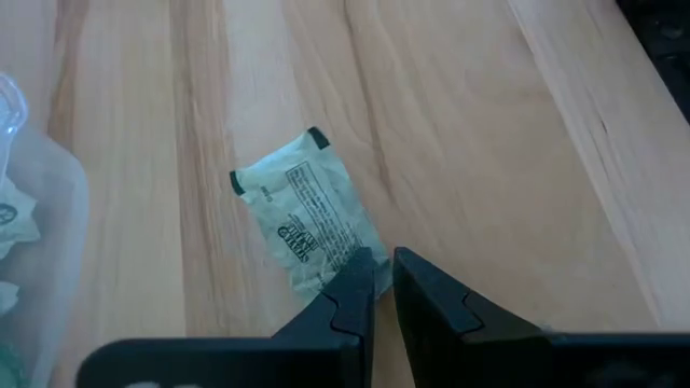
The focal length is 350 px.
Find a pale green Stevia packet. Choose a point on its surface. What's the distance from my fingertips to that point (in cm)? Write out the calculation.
Where the fingertips would meet: pixel (380, 258), depth ~ 11.0 cm
Pale green Stevia packet: pixel (305, 211), depth ~ 10.3 cm
Forward = object depth - fingertip depth = 10.3 - 11.0 = -0.7 cm
Right of the fingertips ~ -2.2 cm
Down from the fingertips ~ -1.5 cm
Distance = sqrt(forward**2 + right**2 + down**2) = sqrt((-0.7)**2 + (-2.2)**2 + (-1.5)**2) = 2.8 cm
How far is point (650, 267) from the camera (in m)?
0.104
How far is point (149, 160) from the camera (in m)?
0.115
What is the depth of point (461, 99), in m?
0.120
